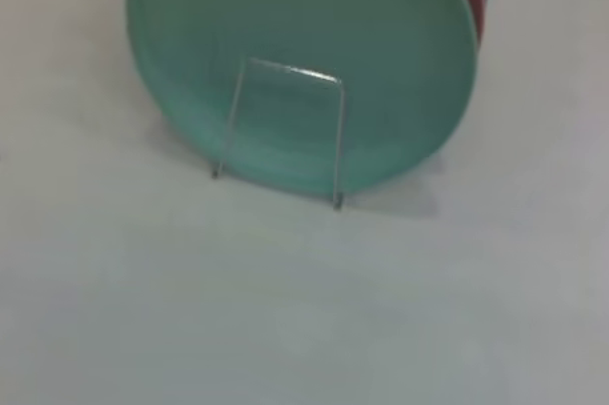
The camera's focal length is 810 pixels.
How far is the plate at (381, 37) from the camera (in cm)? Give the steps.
Actual span ≈ 20.3 cm
Edges: (151, 95), (471, 95)
Span in the image = 471 - 151 = 320 px
Distance = focal length * actual span / span in the image = 810 * 20.3 / 320 = 51.4 cm
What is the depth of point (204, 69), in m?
0.531
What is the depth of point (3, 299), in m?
0.487
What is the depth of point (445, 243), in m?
0.530
